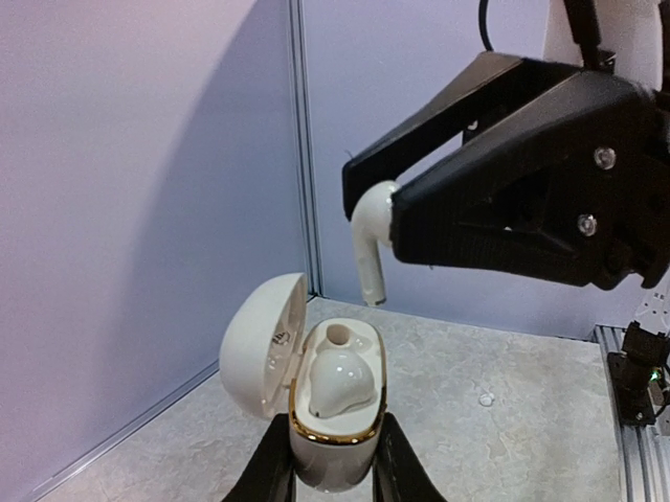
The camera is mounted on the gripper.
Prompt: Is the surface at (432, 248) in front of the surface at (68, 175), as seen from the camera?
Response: Yes.

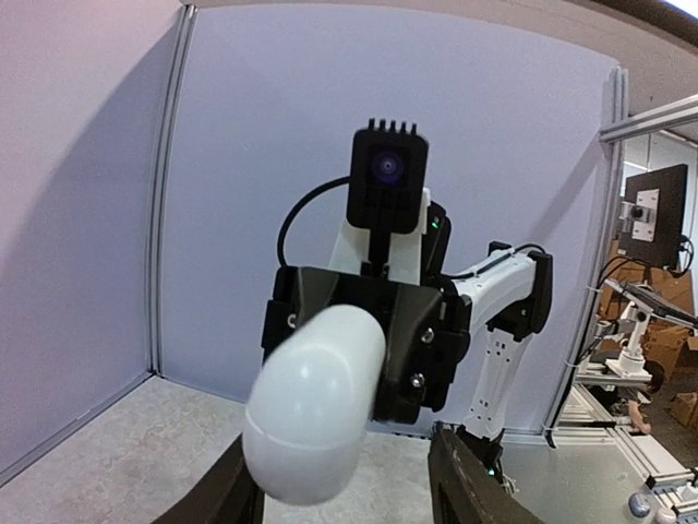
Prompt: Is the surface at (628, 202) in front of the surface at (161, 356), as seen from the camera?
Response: Yes.

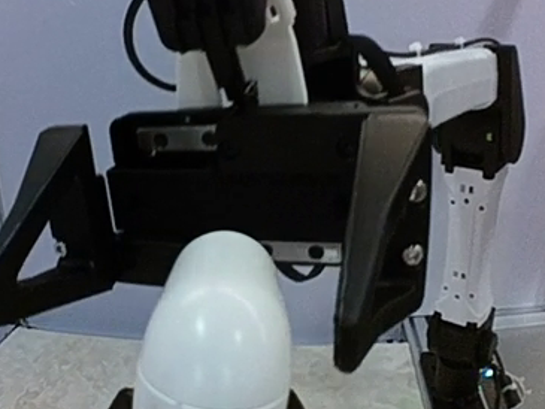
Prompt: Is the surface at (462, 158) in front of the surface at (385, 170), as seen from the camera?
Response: No.

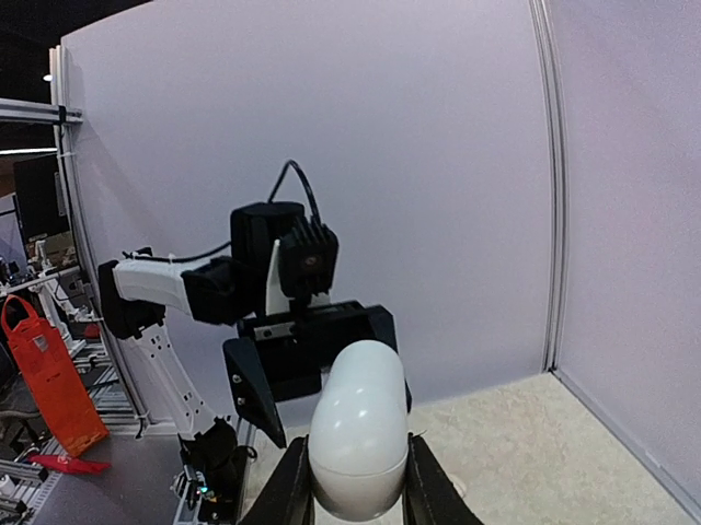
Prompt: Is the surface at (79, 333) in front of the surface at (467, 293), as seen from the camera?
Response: No.

